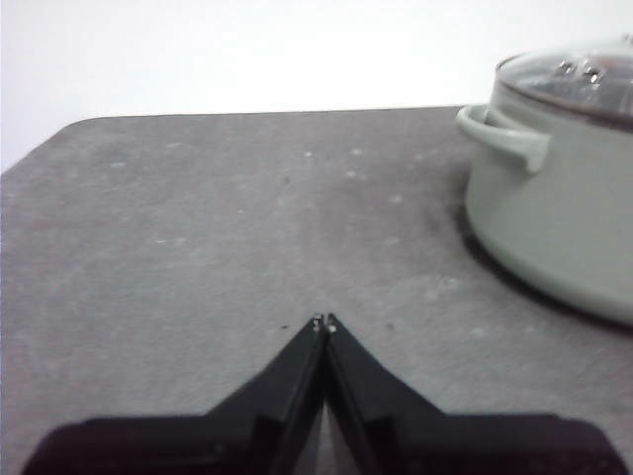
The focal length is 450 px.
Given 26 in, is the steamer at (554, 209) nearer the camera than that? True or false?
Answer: True
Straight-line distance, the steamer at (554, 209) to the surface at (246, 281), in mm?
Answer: Roughly 225 mm.
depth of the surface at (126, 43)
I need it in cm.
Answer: About 69.6 cm from the camera.
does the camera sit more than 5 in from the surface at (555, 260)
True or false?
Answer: True
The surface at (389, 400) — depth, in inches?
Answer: Roughly 3.3 in from the viewpoint.
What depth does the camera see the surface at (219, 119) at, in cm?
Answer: It's about 72.3 cm away.
